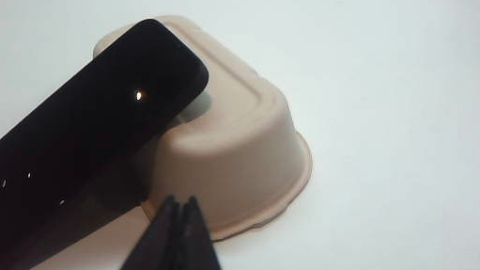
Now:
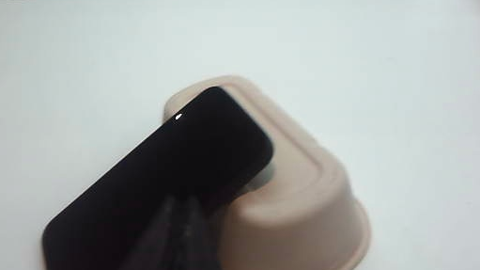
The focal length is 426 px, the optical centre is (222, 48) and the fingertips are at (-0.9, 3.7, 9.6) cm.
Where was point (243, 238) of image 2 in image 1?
[174, 171]
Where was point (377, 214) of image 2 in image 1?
[318, 145]
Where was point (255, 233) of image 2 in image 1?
[187, 165]
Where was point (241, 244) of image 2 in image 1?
[172, 177]
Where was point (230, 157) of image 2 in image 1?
[161, 87]
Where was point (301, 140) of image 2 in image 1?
[240, 72]
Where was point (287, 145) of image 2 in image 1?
[226, 77]
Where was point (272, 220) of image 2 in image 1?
[205, 149]
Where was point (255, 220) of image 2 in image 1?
[187, 151]
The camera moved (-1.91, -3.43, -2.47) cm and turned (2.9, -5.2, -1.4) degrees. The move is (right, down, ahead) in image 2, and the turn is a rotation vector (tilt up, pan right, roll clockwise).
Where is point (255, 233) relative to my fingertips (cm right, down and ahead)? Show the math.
Same point in image 1: (187, 165)
Lens distortion: small
Without the rotation = (187, 165) rotated by (-2.9, 5.2, 1.4) degrees = (222, 188)
Shift in y = 188 - 233 = -45 px
Pixels from centre = 188 - 48 = 140 px
Depth = (focal length * move down - pixels from centre * move ahead) / shift = (426 * (-3.43) - 140 * (-2.47)) / (-45) = (-1461.18 - (-345.8)) / (-45) = -1115.38 / (-45) = 24.8 cm
Right of the camera = (x - centre x) * depth / focal length = (255 - 222) * 24.8 / 426 = 1.9 cm
Down from the camera = (y - centre y) * depth / focal length = (233 - 48) * 24.8 / 426 = 10.8 cm
From the fingertips = (right, down, depth) - fingertips = (1.9, 10.8, 24.8) - (-0.9, 3.7, 9.6) = (2.8, 7.1, 15.2) cm
Between the fingers? no
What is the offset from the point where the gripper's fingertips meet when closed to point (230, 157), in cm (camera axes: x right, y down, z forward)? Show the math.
Same point in image 1: (161, 87)
Lens distortion: small
Without the rotation = (161, 87) rotated by (-2.9, 5.2, 1.4) degrees = (199, 107)
Shift in y = 107 - 157 = -50 px
Pixels from centre = 107 - 48 = 59 px
Depth = (focal length * move down - pixels from centre * move ahead) / shift = (426 * (-3.43) - 59 * (-2.47)) / (-50) = (-1461.18 - (-145.73)) / (-50) = -1315.45 / (-50) = 26.3 cm
Right of the camera = (x - centre x) * depth / focal length = (230 - 222) * 26.3 / 426 = 0.5 cm
Down from the camera = (y - centre y) * depth / focal length = (157 - 48) * 26.3 / 426 = 6.7 cm
From the fingertips = (right, down, depth) - fingertips = (0.5, 6.7, 26.3) - (-0.9, 3.7, 9.6) = (1.4, 3.0, 16.7) cm
Between the fingers? no
